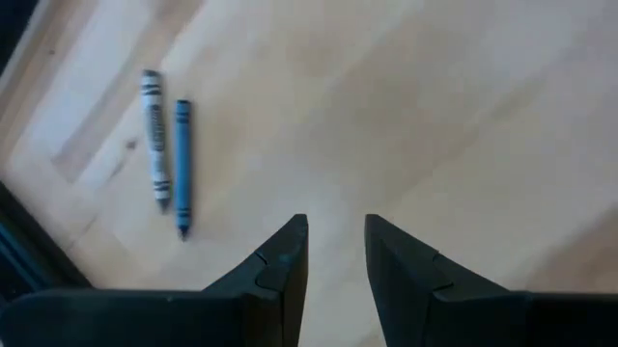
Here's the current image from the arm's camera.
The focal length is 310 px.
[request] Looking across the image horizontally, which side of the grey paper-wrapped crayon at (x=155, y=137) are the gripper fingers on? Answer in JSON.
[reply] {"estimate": "right"}
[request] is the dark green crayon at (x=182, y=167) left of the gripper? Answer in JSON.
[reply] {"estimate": true}
